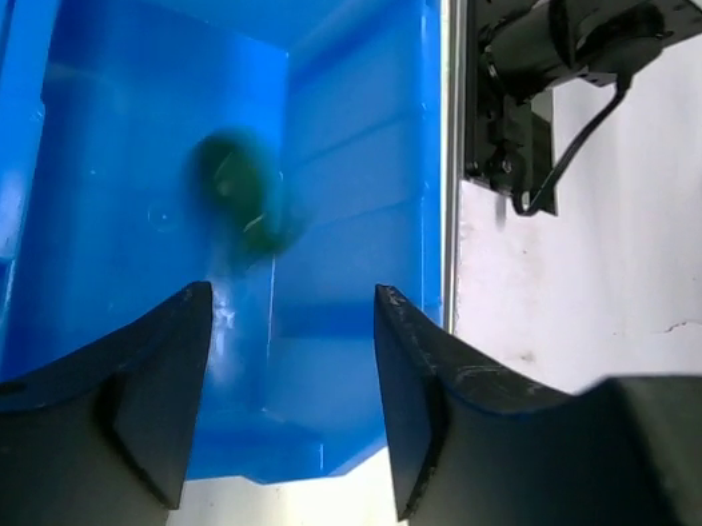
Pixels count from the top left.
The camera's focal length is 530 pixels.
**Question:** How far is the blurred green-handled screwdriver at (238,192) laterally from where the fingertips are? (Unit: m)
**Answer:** Left 0.034 m

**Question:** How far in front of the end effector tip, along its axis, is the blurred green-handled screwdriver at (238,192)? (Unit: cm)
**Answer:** 11.3 cm

